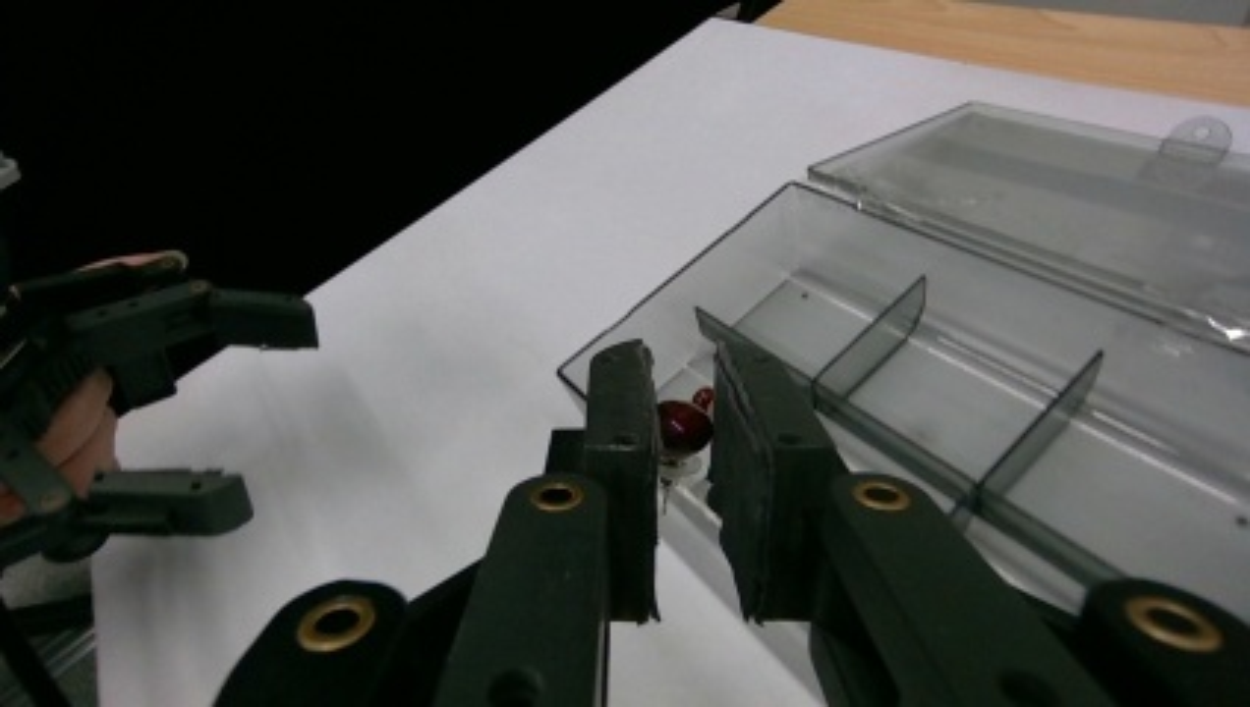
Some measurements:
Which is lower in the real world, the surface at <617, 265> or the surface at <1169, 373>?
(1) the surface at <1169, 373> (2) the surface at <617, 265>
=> (2) the surface at <617, 265>
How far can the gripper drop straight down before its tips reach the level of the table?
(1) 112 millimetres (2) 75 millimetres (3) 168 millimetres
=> (1) 112 millimetres
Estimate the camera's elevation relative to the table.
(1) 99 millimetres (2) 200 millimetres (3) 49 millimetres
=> (2) 200 millimetres
